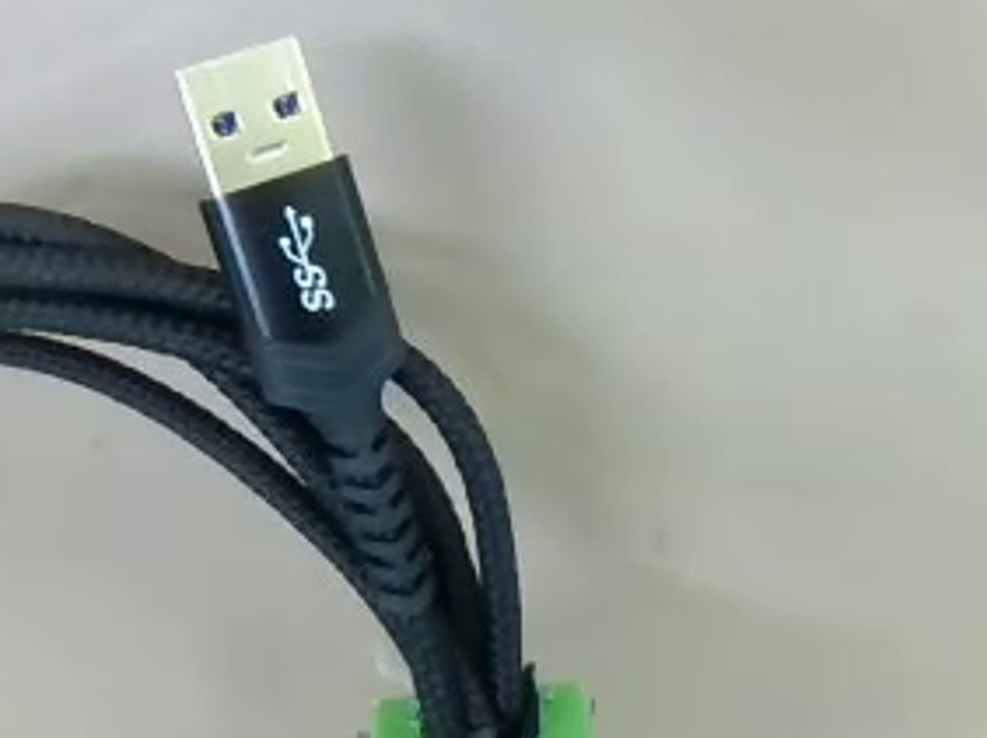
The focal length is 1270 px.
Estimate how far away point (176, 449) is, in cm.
17.6
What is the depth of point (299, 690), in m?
0.194
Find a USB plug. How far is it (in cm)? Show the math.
Position in the image: (288, 229)
Edge pixels: (234, 53), (353, 437)
Apparent size = √((353 - 234)² + (437 - 53)²) = 402 px
True size ≈ 3.8 cm
Distance = focal length · true size / apparent size = 1270 · 3.8 / 402 = 12.0 cm
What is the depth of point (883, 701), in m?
0.198
